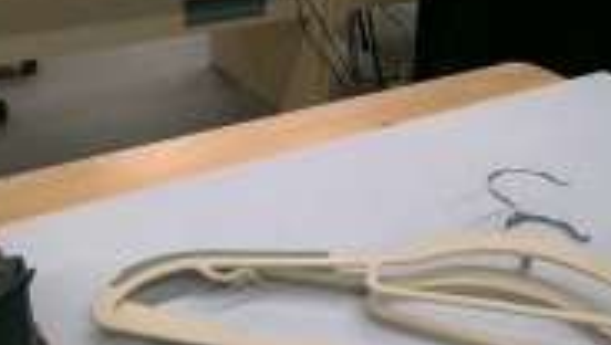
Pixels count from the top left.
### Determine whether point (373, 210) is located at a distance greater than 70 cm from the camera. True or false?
false

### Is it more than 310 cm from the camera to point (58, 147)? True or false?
false

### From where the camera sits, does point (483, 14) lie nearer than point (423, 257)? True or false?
false

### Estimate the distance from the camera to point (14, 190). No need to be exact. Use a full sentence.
The distance from the camera to point (14, 190) comes out to 52 cm.

